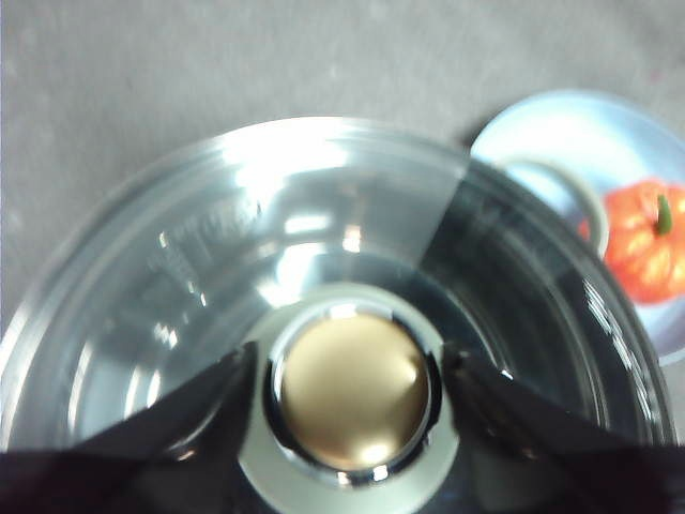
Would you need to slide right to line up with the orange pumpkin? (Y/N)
Y.
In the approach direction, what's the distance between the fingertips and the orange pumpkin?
18.2cm ahead.
